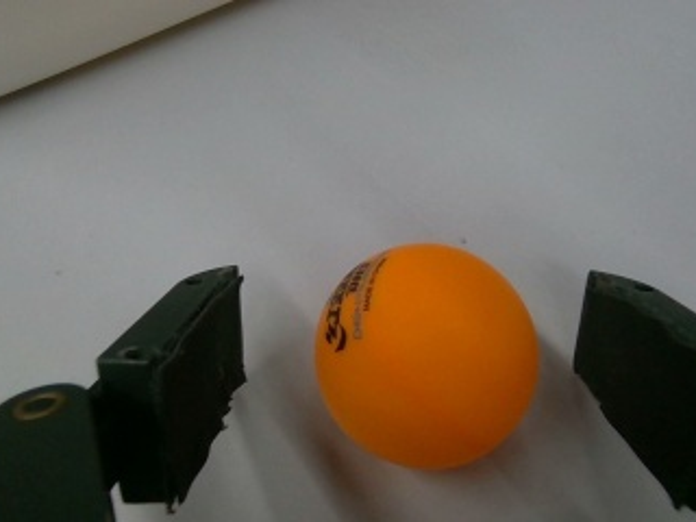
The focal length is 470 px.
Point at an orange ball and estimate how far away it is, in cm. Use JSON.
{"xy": [425, 336], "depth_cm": 7.2}
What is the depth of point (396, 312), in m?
0.074
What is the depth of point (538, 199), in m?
0.132
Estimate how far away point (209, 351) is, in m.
0.074
